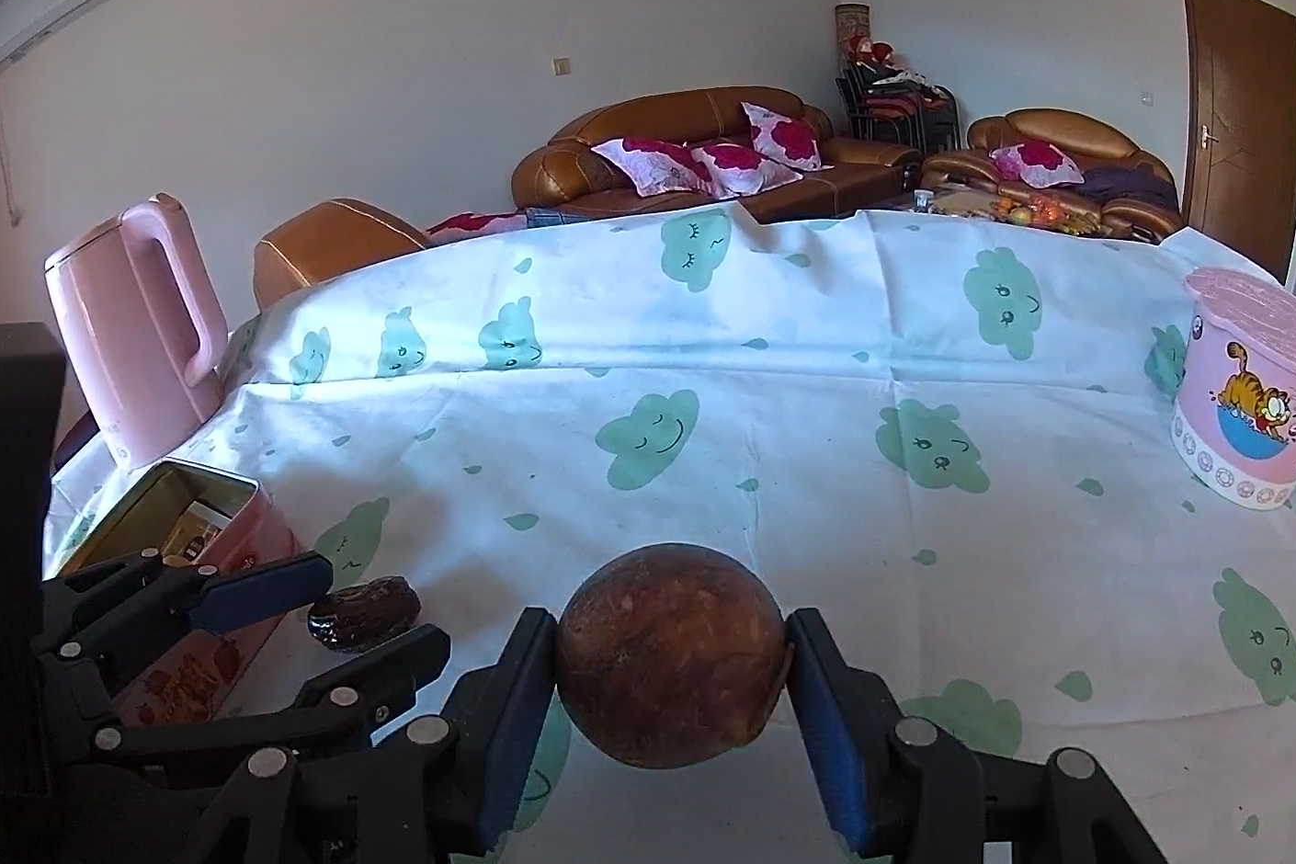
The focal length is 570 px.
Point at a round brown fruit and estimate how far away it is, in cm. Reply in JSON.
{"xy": [672, 648], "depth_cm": 9.9}
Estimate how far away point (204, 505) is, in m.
0.255
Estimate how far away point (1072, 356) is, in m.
0.237
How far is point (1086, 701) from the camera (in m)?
0.123
